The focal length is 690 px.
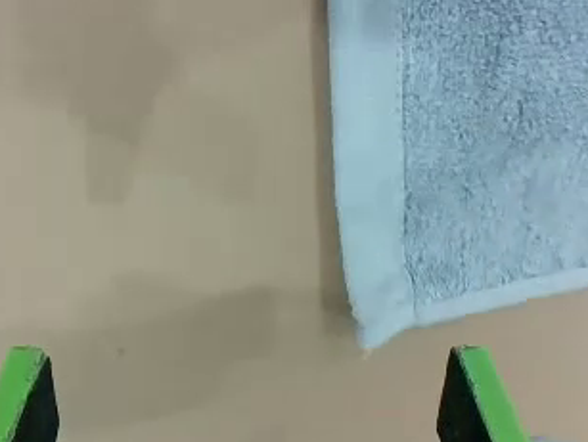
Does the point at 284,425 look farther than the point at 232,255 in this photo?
Yes

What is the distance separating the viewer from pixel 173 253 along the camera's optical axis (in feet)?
0.592

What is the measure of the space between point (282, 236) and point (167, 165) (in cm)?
3.6

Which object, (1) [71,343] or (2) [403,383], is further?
(2) [403,383]

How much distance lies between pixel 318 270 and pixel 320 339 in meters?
0.023

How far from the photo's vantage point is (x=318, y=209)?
18.1cm

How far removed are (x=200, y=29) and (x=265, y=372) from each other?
100 millimetres

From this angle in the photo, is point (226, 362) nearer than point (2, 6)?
No

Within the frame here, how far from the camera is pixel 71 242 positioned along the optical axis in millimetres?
175

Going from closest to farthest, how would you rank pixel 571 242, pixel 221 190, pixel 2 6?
pixel 2 6 < pixel 221 190 < pixel 571 242

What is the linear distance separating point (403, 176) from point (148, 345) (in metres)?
0.084

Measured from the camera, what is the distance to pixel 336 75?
0.546 ft

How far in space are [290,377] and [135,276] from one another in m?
0.056

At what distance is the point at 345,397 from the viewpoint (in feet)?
0.683

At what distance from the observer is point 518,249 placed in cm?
19.5

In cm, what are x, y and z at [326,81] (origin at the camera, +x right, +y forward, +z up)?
(0.8, 16.7, 3.4)

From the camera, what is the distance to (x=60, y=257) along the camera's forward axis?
17.6cm

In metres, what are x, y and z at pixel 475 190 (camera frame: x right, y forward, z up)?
(0.049, 0.184, 0.008)

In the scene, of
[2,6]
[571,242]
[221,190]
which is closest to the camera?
[2,6]

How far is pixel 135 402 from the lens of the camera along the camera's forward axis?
19.9 centimetres

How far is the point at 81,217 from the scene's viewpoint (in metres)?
0.172

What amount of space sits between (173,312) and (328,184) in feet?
0.181

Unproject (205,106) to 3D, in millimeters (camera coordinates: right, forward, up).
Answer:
(-21, 165, 28)
